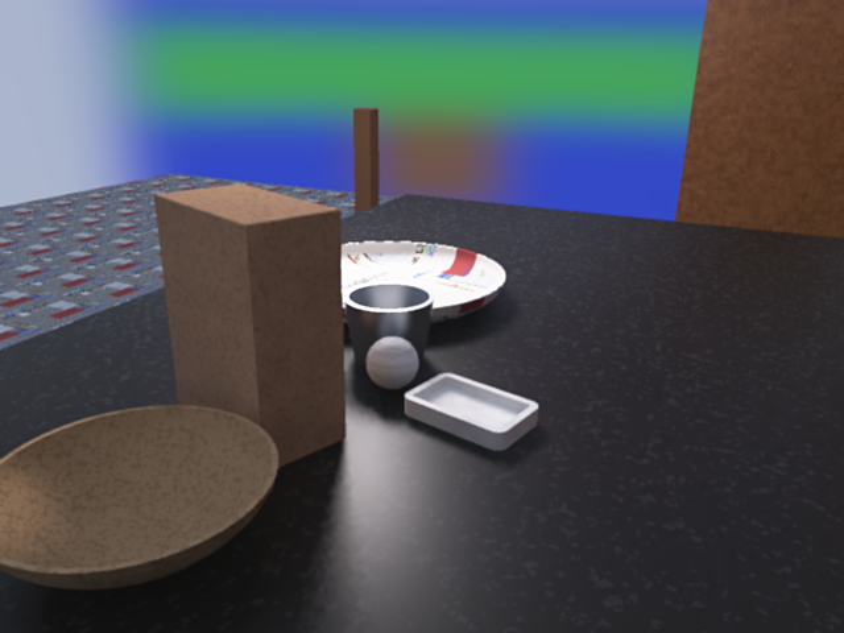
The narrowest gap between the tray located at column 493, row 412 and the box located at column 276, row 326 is 5.2 cm.
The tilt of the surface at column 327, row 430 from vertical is 0°.
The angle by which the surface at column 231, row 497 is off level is 36°.
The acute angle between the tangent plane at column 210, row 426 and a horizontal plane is 59°.
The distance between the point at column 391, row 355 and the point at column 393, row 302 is 10.4 cm.
